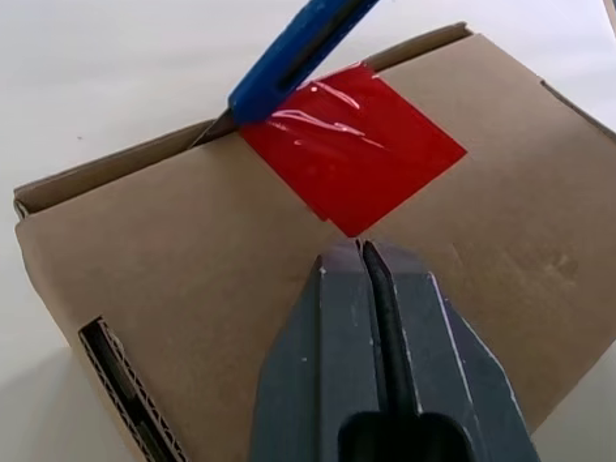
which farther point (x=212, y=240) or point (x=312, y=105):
Point (x=312, y=105)
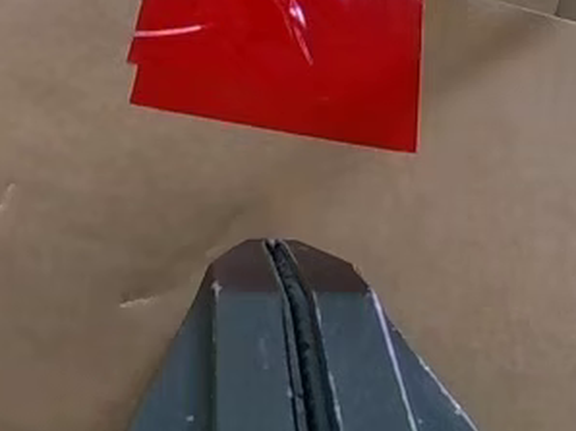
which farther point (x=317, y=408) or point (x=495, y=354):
Point (x=495, y=354)
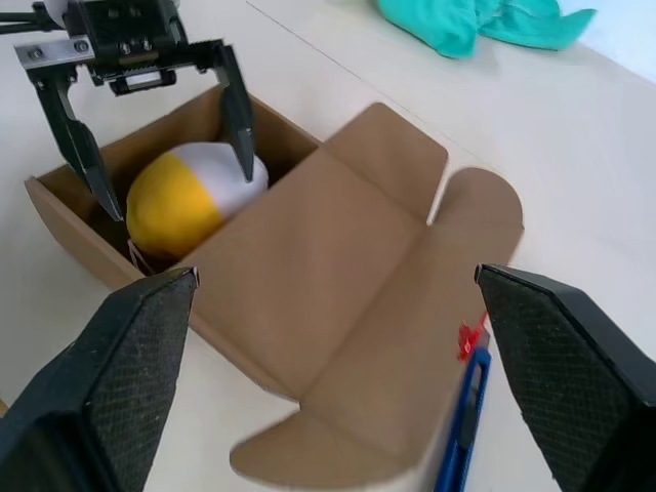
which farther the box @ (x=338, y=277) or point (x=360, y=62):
Point (x=360, y=62)
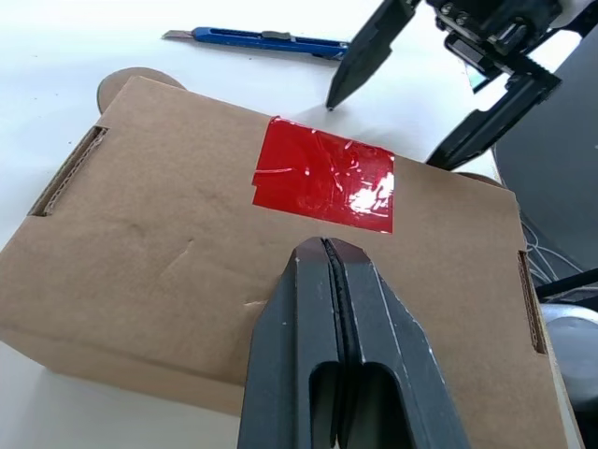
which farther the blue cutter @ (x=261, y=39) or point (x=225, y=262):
The blue cutter @ (x=261, y=39)
